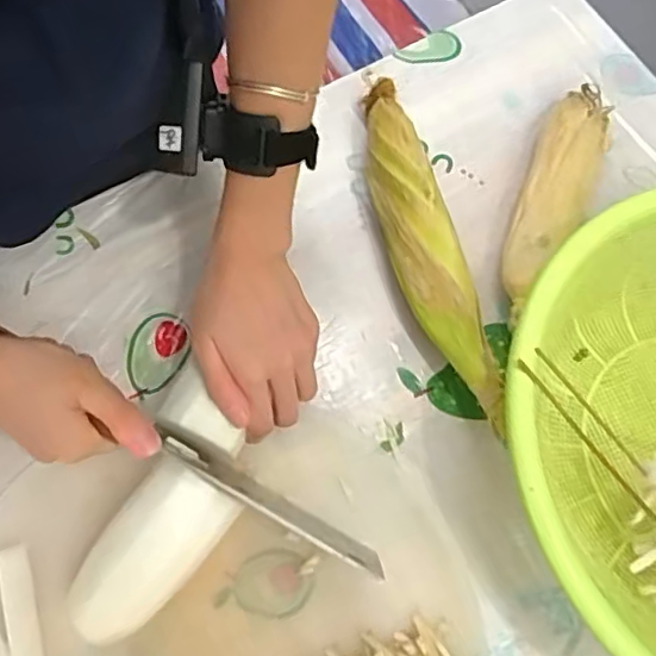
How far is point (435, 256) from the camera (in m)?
0.50
